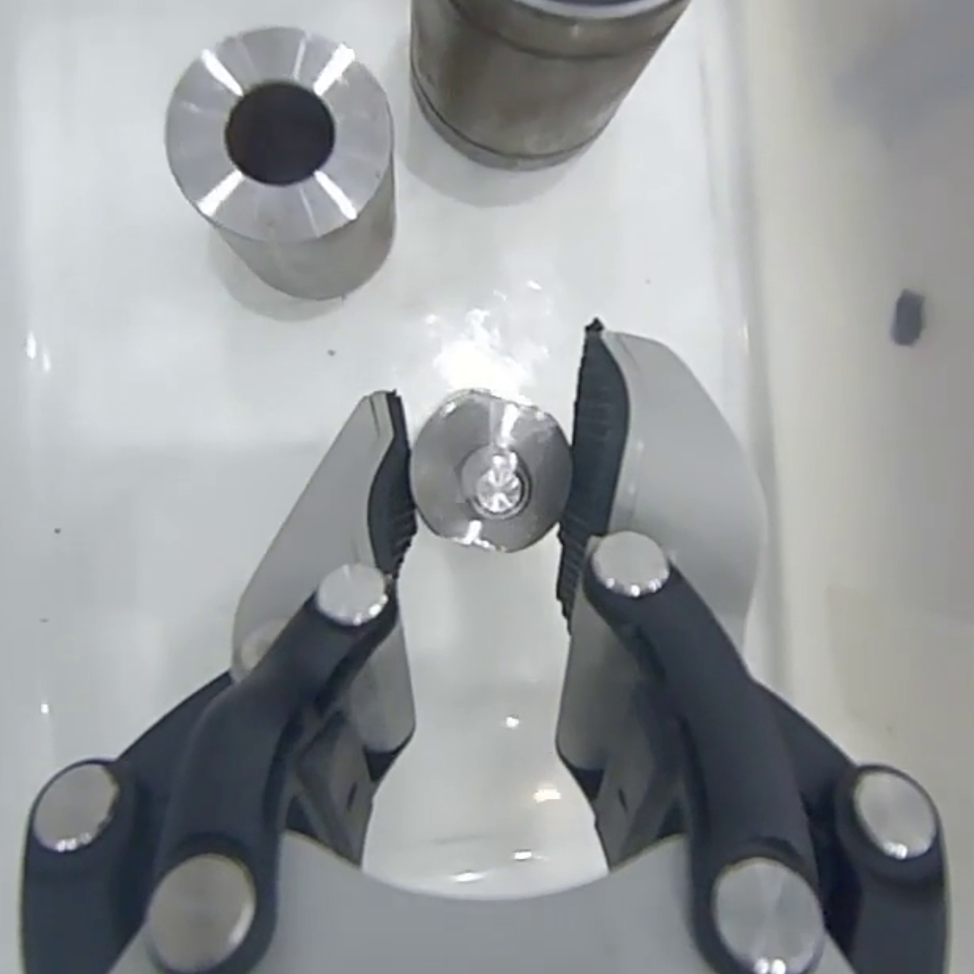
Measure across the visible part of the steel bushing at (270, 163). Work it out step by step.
Real size ≈ 3.7 cm
Endpoints: (169, 163), (391, 163)
Size in the image = 391 - 169 = 222 px
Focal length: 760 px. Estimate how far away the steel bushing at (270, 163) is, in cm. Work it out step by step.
Distance from the camera = focal length · real size / size in the image = 760 · 3.7 / 222 = 12.7 cm
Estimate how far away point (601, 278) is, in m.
0.184
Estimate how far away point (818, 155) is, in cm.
16.6
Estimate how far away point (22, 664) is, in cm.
16.5
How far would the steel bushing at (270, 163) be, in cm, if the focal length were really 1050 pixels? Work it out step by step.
Distance from the camera = focal length · real size / size in the image = 1050 · 3.7 / 222 = 17.5 cm
